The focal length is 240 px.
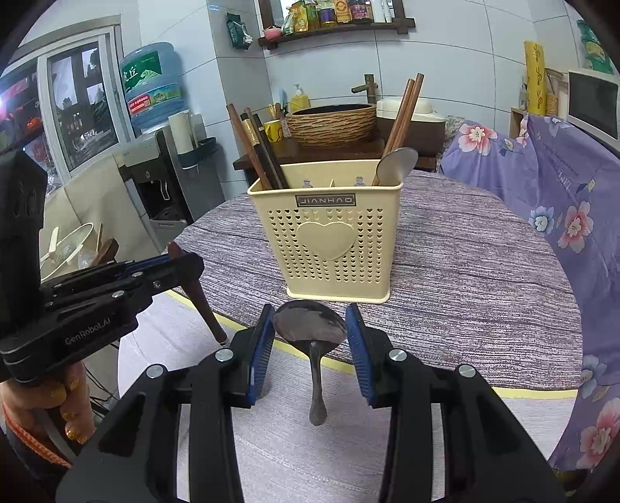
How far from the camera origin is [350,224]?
21.4 centimetres

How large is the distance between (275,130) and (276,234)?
3.339 ft

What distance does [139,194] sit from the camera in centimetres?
92.1

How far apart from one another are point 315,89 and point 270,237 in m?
1.125

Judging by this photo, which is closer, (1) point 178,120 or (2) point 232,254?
(2) point 232,254

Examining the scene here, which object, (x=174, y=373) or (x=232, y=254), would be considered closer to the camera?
(x=174, y=373)

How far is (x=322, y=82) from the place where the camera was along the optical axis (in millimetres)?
988

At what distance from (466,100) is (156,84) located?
1381mm

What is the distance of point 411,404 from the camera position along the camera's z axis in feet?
0.178

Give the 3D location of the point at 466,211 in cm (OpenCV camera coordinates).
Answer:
(30.3, -7.5, 38.8)

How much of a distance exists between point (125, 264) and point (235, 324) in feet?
0.589

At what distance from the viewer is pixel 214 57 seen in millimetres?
677

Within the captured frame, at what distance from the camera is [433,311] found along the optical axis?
0.830 ft

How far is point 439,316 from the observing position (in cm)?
24.5

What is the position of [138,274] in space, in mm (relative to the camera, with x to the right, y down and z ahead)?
(-95, 14, 107)

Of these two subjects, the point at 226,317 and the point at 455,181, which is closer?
the point at 226,317

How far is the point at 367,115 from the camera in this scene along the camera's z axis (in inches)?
29.23

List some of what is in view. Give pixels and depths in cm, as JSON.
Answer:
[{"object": "metal spoon", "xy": [397, 166], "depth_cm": 16.5}]
